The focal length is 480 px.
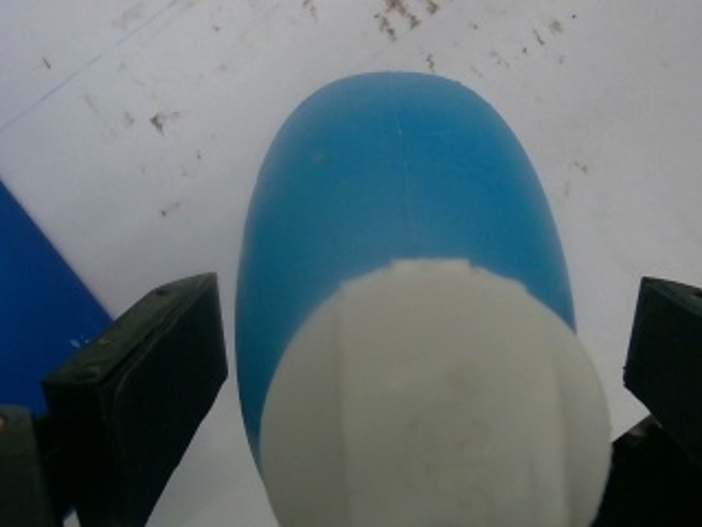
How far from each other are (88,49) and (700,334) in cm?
26.2

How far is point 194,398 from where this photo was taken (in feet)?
0.292

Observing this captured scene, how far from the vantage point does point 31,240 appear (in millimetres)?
220

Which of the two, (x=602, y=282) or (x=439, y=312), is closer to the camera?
(x=439, y=312)

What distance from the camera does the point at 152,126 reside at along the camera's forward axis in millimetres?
230

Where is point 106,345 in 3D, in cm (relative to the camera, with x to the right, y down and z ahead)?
(-3.7, 1.2, 7.3)

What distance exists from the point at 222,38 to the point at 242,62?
0.048 ft

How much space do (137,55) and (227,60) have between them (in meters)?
0.042

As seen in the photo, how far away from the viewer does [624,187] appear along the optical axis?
0.741 ft

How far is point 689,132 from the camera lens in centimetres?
22.4

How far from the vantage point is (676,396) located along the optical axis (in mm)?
80

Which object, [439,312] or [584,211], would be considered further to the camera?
[584,211]

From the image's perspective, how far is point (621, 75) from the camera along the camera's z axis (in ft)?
0.733

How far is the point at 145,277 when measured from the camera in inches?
9.18

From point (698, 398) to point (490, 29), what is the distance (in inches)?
7.92

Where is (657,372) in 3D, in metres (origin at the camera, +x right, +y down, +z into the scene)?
(0.057, 0.020, 0.085)

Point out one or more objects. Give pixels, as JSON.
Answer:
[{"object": "bottle", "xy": [404, 209]}]
